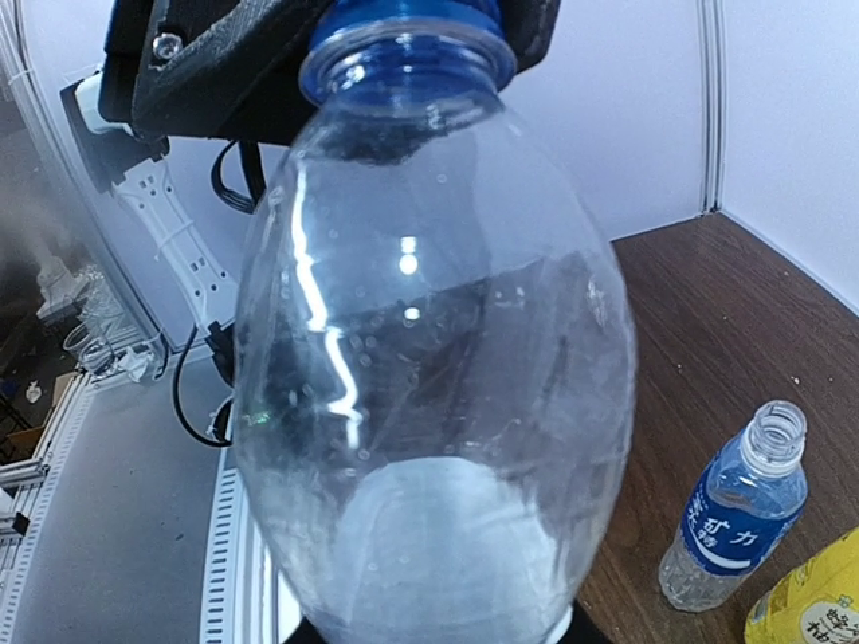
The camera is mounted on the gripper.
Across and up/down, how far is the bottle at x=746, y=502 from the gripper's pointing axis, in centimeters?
14.6 right and 6.1 down
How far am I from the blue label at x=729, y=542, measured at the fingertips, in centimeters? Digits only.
18.2
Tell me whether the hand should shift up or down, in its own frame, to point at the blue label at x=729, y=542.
down
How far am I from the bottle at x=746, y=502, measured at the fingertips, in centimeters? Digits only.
16.8
